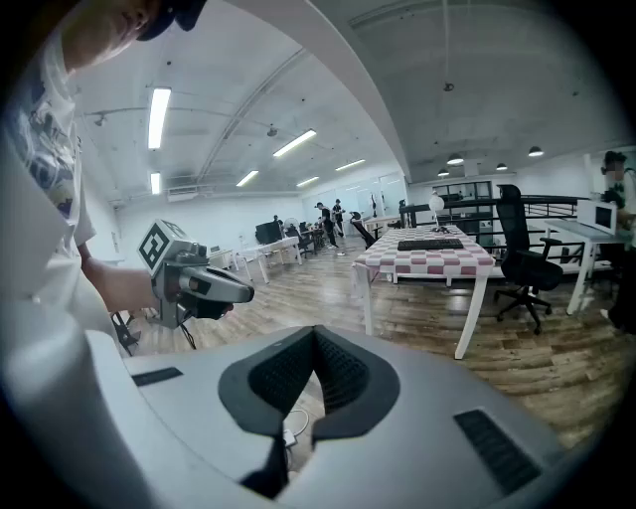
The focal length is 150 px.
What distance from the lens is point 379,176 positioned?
543.0 centimetres

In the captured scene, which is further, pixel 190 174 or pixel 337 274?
pixel 190 174

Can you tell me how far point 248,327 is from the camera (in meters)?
1.640

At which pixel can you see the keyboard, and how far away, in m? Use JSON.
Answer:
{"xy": [431, 245], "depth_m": 0.834}

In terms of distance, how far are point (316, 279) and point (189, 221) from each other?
4.728 metres

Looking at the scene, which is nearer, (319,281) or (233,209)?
(319,281)

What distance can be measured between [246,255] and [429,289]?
3.444m

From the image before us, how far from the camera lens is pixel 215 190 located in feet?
14.929

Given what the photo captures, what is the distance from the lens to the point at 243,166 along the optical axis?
14.952 ft

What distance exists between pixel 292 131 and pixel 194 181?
3.460 m

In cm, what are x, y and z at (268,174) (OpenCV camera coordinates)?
(-200.8, -336.2, 585.2)

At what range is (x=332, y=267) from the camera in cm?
316.6

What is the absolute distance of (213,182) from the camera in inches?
171.21

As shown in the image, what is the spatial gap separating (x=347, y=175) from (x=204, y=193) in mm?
5544

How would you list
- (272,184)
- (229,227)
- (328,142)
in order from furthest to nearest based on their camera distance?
(272,184) → (229,227) → (328,142)

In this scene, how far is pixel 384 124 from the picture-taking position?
1.529m

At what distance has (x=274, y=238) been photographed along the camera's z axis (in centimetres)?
341.7

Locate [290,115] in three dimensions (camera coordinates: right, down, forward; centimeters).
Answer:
(-57.9, -317.5, 273.4)
